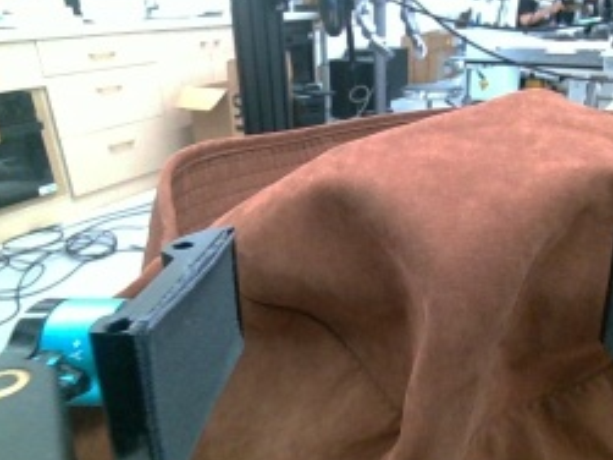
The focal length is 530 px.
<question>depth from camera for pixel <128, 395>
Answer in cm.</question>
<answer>7 centimetres, roughly.</answer>
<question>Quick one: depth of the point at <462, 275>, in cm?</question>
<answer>Close to 11 centimetres.</answer>
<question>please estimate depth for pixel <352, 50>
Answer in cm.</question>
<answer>Looks like 341 centimetres.</answer>
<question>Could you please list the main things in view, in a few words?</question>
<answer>Brown fabric, gripper, drawers, cardboard box, cables</answer>
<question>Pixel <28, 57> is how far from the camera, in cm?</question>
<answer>That's 239 centimetres.</answer>
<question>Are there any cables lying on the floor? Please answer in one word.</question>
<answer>Yes</answer>
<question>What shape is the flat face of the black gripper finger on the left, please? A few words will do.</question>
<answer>Roughly rectangular</answer>
